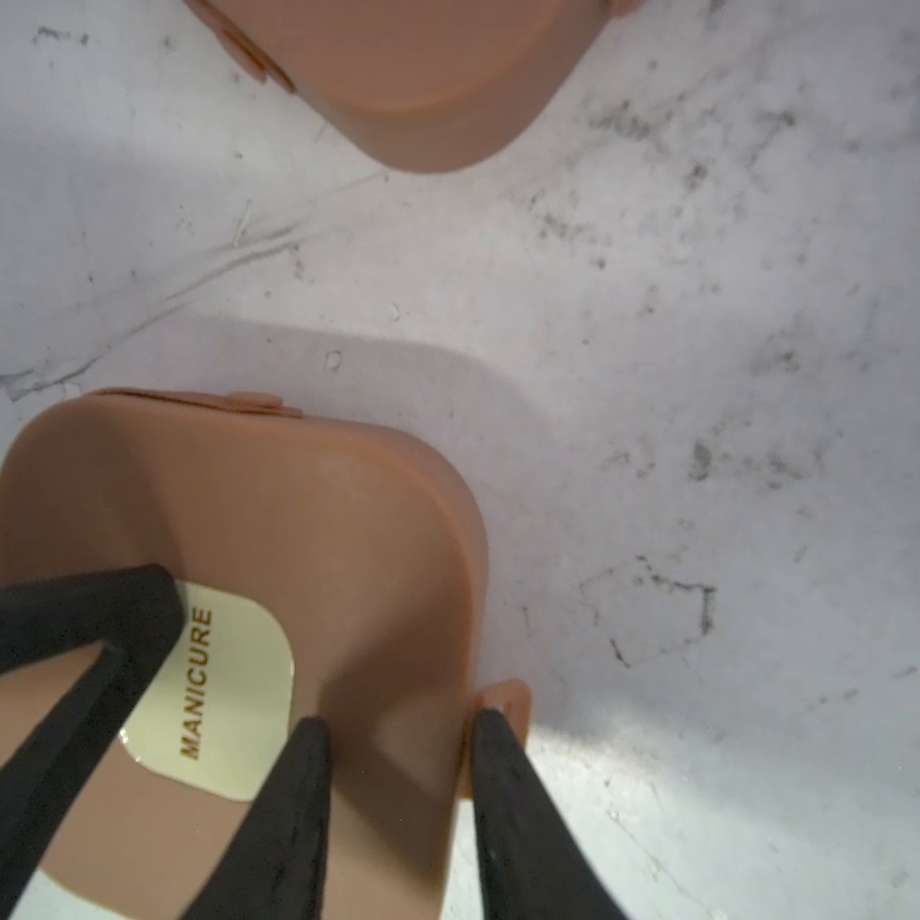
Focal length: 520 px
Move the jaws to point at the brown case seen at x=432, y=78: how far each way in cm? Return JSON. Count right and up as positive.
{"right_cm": 0.5, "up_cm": 10.0}
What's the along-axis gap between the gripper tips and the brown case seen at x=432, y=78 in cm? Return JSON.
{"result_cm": 3.5}
